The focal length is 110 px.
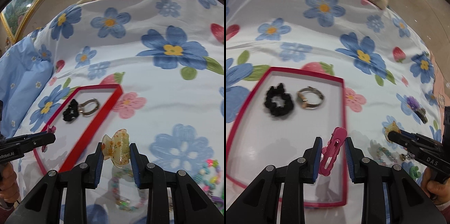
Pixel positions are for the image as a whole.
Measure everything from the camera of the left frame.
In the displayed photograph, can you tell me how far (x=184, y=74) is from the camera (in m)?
0.22

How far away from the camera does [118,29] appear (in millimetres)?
364

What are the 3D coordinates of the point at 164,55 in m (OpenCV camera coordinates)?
(0.169, -0.190, 0.287)

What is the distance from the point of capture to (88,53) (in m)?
0.48

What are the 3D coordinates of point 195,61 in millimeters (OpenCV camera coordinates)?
(259, -167, 231)

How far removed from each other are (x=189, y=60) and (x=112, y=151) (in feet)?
1.14

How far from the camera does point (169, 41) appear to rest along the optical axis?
0.31 m

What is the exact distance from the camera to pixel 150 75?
27.2cm

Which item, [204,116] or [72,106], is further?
[72,106]

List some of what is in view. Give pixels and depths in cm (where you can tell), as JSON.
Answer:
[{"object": "light blue pillow", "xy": [19, 72]}, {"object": "colourful bead bracelet", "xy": [211, 174]}, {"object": "pastel bead bracelet", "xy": [126, 189]}, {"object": "tray", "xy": [96, 120], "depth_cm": 22.4}]

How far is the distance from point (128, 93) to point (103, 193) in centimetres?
22.9

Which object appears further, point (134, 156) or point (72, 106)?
point (72, 106)

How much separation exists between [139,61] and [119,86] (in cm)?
14.5

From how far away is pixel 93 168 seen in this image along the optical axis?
76 mm

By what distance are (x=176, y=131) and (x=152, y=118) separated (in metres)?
0.05

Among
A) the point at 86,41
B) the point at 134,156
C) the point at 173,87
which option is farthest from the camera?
the point at 86,41

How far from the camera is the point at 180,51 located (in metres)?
0.28

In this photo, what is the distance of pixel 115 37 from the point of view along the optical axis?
39.4cm
